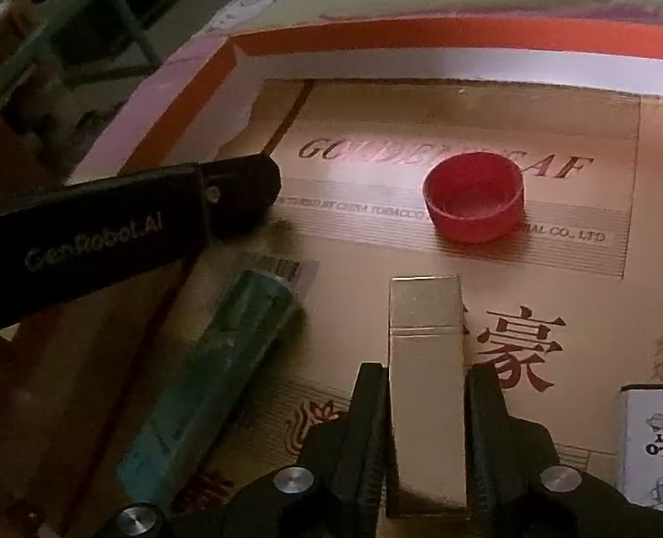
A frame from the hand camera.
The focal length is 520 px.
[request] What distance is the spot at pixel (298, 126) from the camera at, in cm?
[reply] 22.0 cm
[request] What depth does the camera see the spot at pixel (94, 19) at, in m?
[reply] 2.047 m
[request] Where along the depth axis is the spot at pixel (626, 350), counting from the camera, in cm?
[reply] 11.6 cm
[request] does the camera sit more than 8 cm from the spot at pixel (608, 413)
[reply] Yes
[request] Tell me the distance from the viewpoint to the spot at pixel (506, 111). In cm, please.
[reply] 18.0 cm
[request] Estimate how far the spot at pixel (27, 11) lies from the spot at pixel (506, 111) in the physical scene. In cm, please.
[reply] 151.5 cm
